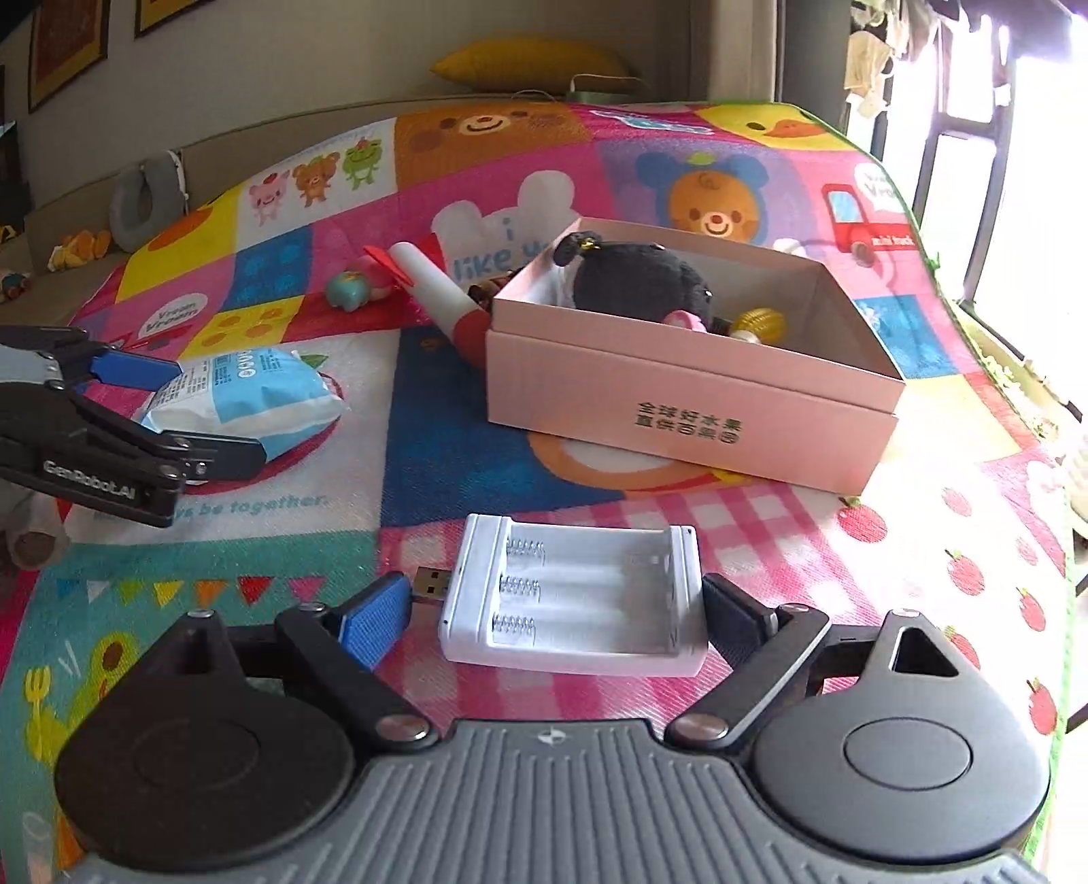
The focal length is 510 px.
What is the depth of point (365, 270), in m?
0.379
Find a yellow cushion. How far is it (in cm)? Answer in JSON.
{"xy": [531, 61], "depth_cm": 80.6}
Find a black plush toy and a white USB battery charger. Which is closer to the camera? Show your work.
Black plush toy: at (639, 279), depth ≈ 28.9 cm
White USB battery charger: at (579, 599), depth ≈ 12.5 cm
Comparison: 12.5 < 28.9
Closer to the camera: white USB battery charger
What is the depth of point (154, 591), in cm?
16.4
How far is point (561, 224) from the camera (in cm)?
41.8
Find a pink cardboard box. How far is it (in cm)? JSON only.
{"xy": [687, 402], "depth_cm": 22.2}
